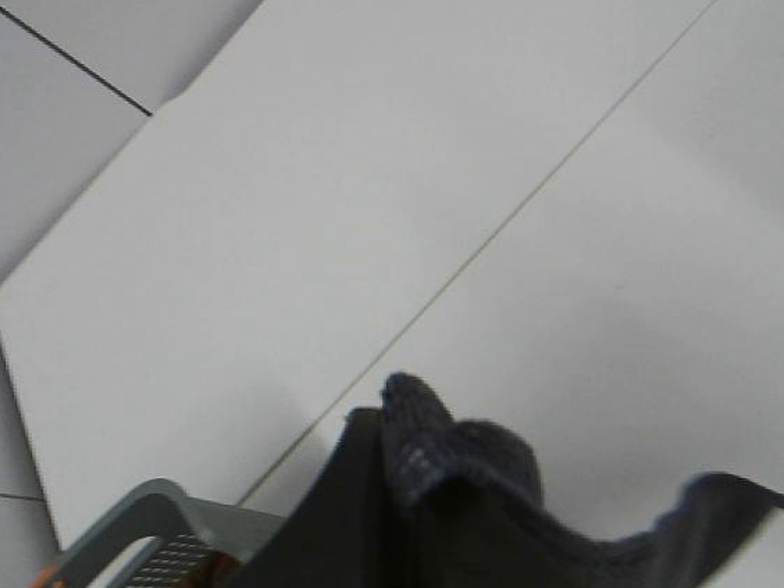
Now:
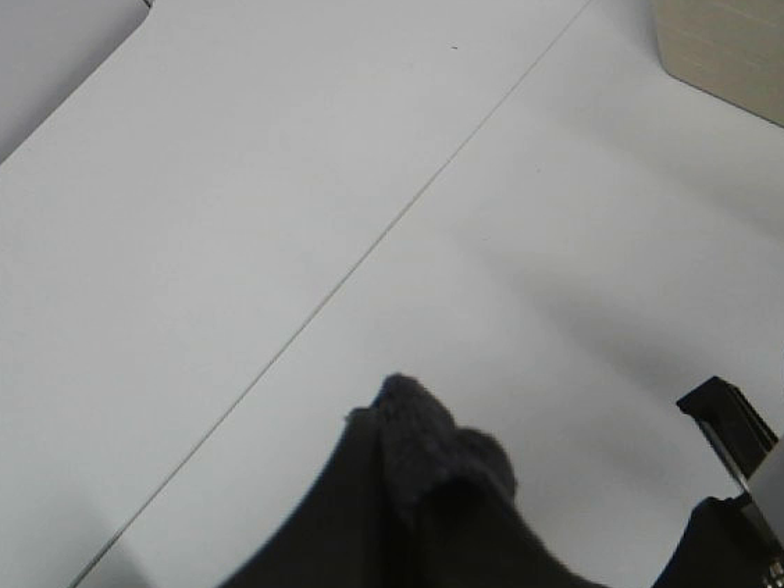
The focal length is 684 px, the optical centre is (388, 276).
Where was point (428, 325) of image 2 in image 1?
[635, 237]
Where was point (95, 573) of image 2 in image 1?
[294, 456]
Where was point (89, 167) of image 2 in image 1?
[277, 77]
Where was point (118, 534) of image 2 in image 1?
[315, 423]
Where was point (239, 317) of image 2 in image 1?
[427, 225]
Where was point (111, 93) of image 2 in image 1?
[297, 2]
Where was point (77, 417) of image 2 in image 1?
[273, 314]
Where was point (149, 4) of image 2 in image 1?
out of view
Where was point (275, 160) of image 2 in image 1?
[464, 63]
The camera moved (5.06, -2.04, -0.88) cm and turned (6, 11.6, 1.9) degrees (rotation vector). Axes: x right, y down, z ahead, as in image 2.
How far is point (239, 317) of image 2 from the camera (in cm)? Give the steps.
Match in image 1: (427, 225)
Lens distortion: small
Without the rotation = (427, 225) rotated by (-6, -11.6, -1.9) degrees = (287, 298)
Parallax in x = 287 - 239 = 48 px
Pixels from centre = 287 - 388 = -101 px
Depth = (focal length * move right - pixels from centre * move ahead) / parallax = (684 * 5.06 - (-101) * (-0.88)) / 48 = (3461.04 - 88.88) / 48 = 3372.16 / 48 = 70.3 cm
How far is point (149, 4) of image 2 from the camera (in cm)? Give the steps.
Match in image 1: out of view, so can't triangulate
Depth ~ 101.7 cm
